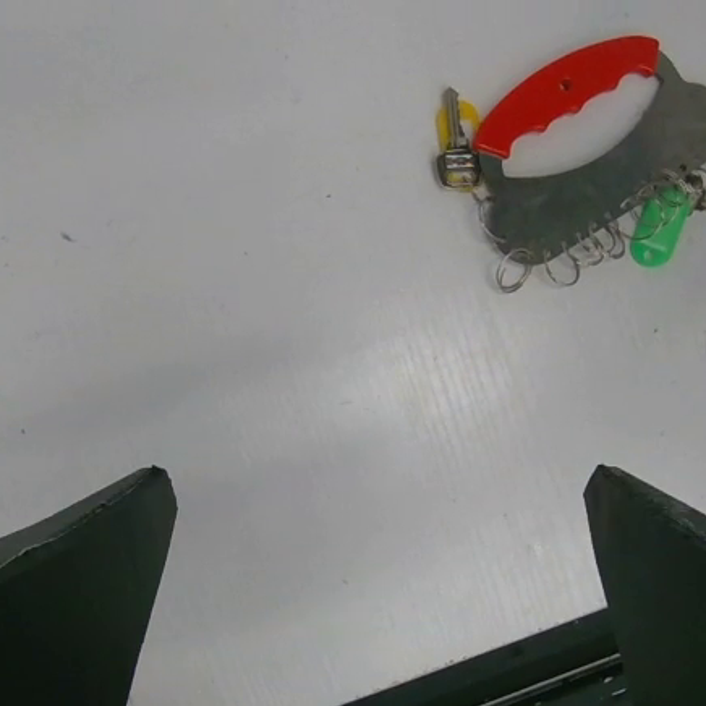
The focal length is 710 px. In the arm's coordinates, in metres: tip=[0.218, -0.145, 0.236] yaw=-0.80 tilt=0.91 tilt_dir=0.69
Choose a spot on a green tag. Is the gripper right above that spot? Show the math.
Green tag: at (666, 214)
Where the gripper would land: (347, 443)
Gap right in the picture ~ 0.171 m
Gap up in the picture ~ 0.124 m
Picture right, in the arm's axes = (cos(yaw), sin(yaw)) = (cos(-0.80), sin(-0.80)) = (0.697, -0.717)
Picture up, in the arm's axes = (-sin(yaw), cos(yaw)) = (0.717, 0.697)
Move = gap right * picture right + gap up * picture up = 0.171 * (0.697, -0.717) + 0.124 * (0.717, 0.697) = (0.208, -0.036) m
New position = tip + move = (0.218, -0.145) + (0.208, -0.036) = (0.426, -0.181) m
Length of the move = sqrt(0.208**2 + (-0.036)**2) = 0.211 m
Lined up (within 0.02 m)? 0.211 >= 0.02, so no
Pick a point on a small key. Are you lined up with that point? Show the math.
Small key: at (455, 162)
Where the gripper would land: (347, 443)
Gap right in the picture ~ 0.055 m
Gap up in the picture ~ 0.147 m
Picture right, in the arm's axes = (cos(yaw), sin(yaw)) = (cos(-0.80), sin(-0.80)) = (0.697, -0.717)
Picture up, in the arm's axes = (-sin(yaw), cos(yaw)) = (0.717, 0.697)
Move = gap right * picture right + gap up * picture up = 0.055 * (0.697, -0.717) + 0.147 * (0.717, 0.697) = (0.144, 0.063) m
New position = tip + move = (0.218, -0.145) + (0.144, 0.063) = (0.362, -0.082) m
Length of the move = sqrt(0.144**2 + 0.063**2) = 0.157 m
Lined up (within 0.02 m)? 0.157 >= 0.02, so no
